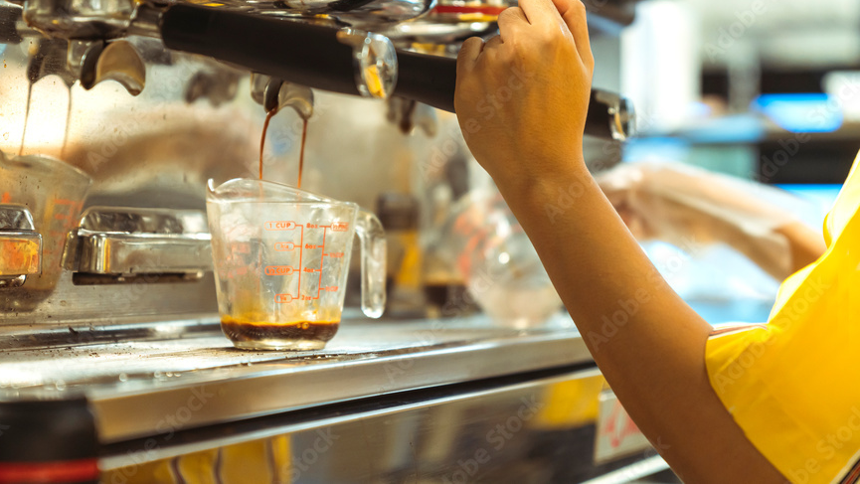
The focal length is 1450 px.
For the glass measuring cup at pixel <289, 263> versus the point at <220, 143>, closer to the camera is the glass measuring cup at pixel <289, 263>.
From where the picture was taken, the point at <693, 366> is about 28.5 inches away.
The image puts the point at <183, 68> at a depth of 35.5 inches.
